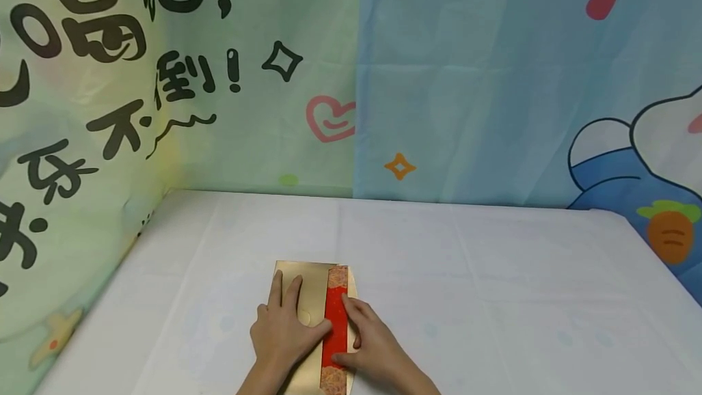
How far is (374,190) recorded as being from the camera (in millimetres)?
769

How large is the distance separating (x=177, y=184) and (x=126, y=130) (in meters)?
0.266

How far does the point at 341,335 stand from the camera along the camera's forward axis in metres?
0.535

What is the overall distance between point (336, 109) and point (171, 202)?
444 millimetres

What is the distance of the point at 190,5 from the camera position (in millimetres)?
481

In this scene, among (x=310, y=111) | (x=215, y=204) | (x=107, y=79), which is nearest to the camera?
(x=107, y=79)

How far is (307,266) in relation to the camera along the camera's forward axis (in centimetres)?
60.1

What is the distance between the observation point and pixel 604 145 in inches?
27.48

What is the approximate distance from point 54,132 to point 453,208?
733mm

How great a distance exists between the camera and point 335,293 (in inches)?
22.31

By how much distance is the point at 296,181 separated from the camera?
761 millimetres

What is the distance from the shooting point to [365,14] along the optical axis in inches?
19.44

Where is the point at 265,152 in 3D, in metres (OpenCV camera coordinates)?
(-0.184, -0.107, 0.708)

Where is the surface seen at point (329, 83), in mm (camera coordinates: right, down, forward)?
(-38, -224, 590)

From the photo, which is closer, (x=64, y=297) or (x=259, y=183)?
(x=64, y=297)

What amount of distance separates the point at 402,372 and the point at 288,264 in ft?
0.851

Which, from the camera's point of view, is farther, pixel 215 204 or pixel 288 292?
pixel 215 204

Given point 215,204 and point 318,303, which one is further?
point 215,204

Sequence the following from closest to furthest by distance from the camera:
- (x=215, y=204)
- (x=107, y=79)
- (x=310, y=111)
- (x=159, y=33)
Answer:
(x=107, y=79) < (x=159, y=33) < (x=310, y=111) < (x=215, y=204)

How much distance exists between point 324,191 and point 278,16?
0.409 meters

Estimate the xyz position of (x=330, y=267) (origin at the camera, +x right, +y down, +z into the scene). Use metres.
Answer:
(-0.037, 0.135, 0.602)

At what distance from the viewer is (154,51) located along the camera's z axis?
0.489m

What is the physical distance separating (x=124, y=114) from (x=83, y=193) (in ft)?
0.508
